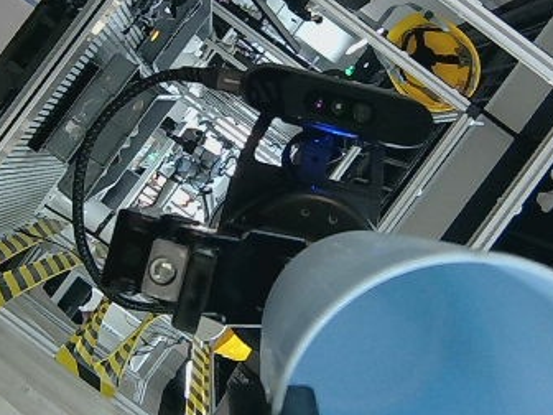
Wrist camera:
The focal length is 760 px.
Operator: Compared with the surface at column 148, row 231, is the surface at column 316, row 93 farther from the camera?
Robot: yes
